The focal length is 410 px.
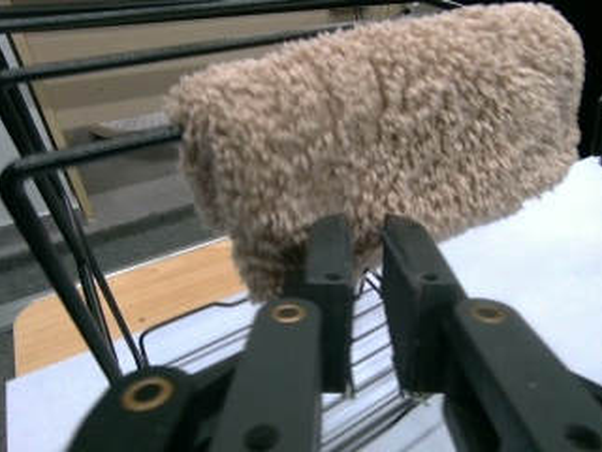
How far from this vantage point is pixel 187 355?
34.6 cm

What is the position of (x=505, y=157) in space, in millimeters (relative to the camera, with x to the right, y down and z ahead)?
(73, -25, 143)

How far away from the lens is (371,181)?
0.12 meters

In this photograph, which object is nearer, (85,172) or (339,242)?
(339,242)

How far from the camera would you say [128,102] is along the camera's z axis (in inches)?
50.34

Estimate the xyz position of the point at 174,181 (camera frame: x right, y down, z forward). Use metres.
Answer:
(-0.487, -0.170, 1.600)

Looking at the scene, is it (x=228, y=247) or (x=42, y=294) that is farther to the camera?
(x=42, y=294)

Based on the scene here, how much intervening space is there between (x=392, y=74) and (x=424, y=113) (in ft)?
0.05

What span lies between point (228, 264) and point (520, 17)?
0.37 m

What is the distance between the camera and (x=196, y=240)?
135.6cm

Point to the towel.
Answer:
[384,142]

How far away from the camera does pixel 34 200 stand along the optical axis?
126.1cm

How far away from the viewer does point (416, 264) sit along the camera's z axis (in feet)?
0.26

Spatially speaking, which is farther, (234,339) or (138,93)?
(138,93)

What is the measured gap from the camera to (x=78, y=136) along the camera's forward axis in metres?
1.78

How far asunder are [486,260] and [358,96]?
0.38 m

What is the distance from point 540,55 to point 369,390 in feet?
0.88

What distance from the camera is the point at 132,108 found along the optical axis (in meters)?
1.29
